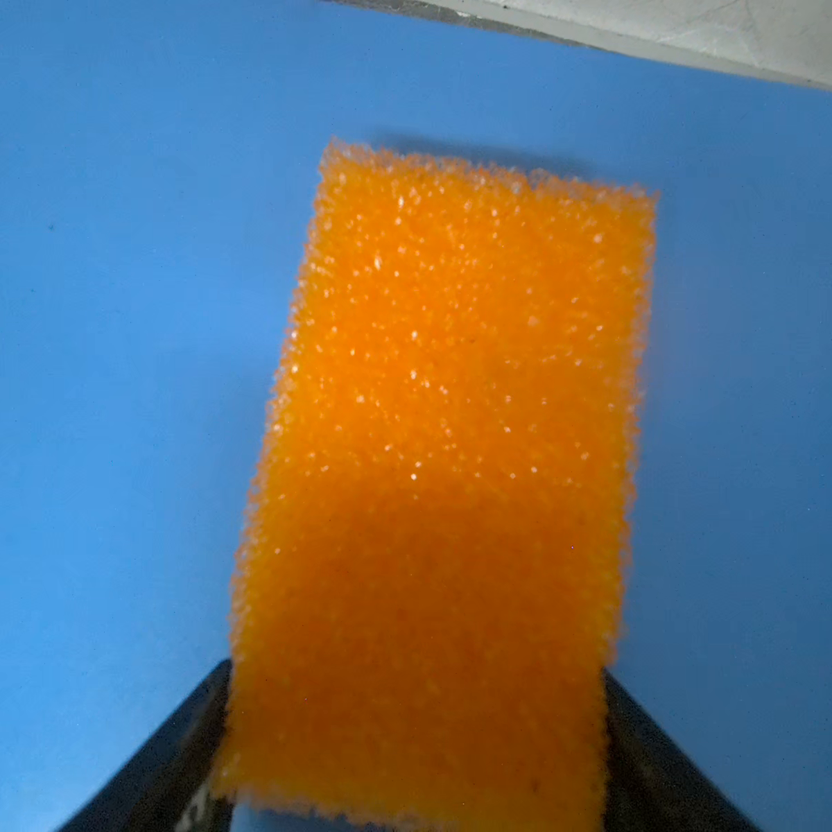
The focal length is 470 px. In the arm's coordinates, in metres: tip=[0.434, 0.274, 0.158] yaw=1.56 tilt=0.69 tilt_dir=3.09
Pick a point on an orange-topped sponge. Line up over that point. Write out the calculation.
Orange-topped sponge: pixel (435, 550)
Spot straight below the gripper: (420, 681)
Error right in the picture ≈ 0.002 m
Error up in the picture ≈ 0.026 m
Picture right, in the arm's axes = (cos(yaw), sin(yaw)) = (cos(1.56), sin(1.56)) = (0.011, 1.000)
Picture up, in the arm's axes = (-sin(yaw), cos(yaw)) = (-1.000, 0.011)
Move = error right * picture right + error up * picture up = 0.002 * (0.011, 1.000) + 0.026 * (-1.000, 0.011) = (-0.026, 0.002) m
Goal = tip + move = (0.434, 0.274) + (-0.026, 0.002) = (0.408, 0.276) m
Distance to move = sqrt((-0.026)^2 + 0.002^2) = 0.026 m
Lined up before moving (within 0.02 m)? 0.026 >= 0.02, so no
